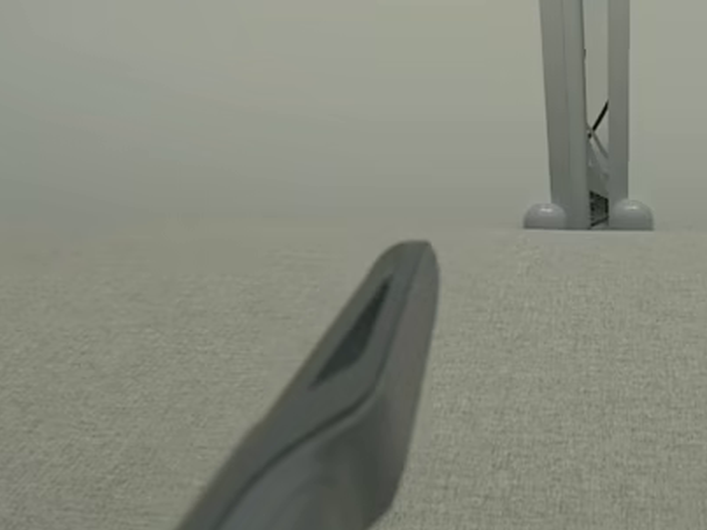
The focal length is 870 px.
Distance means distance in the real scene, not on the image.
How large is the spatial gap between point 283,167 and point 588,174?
10.65 inches

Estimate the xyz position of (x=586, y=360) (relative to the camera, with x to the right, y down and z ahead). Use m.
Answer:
(0.093, 0.040, 0.347)

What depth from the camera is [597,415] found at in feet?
1.039

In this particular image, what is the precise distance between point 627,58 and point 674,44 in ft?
0.134

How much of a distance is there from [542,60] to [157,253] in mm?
355

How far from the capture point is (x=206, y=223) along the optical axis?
0.543 metres

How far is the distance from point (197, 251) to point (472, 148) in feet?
1.069

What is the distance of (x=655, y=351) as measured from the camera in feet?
1.131

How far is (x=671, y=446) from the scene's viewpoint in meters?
0.295

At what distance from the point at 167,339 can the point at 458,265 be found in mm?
135

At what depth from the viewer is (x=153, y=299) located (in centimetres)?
44.4

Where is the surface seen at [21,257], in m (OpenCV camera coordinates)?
(-0.169, -0.007, 0.519)

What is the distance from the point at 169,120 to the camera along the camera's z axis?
32.00 inches

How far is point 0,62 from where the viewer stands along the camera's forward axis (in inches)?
32.54

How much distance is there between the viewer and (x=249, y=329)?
0.406 meters

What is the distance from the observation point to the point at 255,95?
0.778 metres

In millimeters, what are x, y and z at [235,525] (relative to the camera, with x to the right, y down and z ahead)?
(-9, 20, 74)
